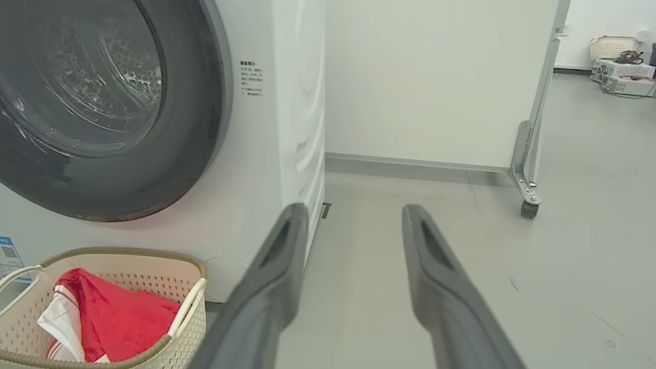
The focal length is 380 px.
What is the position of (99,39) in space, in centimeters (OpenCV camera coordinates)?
(-31.5, -19.9, 53.8)

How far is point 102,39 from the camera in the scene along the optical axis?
1.762 feet

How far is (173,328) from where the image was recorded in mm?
491

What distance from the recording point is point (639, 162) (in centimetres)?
130.8

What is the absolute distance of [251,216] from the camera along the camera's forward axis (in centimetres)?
60.2

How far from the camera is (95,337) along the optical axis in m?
0.55

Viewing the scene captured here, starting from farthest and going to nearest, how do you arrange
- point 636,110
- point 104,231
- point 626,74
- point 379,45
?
1. point 626,74
2. point 636,110
3. point 379,45
4. point 104,231

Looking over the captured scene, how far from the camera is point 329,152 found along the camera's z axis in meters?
1.21

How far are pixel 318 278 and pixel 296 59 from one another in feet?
1.45

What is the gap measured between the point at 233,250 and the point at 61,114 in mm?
338

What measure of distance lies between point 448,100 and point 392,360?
72.4 centimetres

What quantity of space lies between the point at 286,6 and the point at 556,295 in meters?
0.71

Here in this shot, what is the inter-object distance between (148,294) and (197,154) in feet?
0.95

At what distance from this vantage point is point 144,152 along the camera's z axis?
552 mm

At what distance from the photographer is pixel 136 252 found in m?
0.65

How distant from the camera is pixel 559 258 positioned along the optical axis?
837 mm

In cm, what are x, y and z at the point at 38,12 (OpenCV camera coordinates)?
(-39.6, -23.5, 53.1)

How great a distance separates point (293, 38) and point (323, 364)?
51.6 centimetres

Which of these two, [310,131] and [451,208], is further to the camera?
[451,208]

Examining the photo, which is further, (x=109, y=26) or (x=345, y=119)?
(x=345, y=119)

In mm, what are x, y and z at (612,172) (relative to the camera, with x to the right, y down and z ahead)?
(952, -41, 1245)

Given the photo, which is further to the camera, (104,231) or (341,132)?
(341,132)

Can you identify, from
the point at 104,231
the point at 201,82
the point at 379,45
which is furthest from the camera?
the point at 379,45
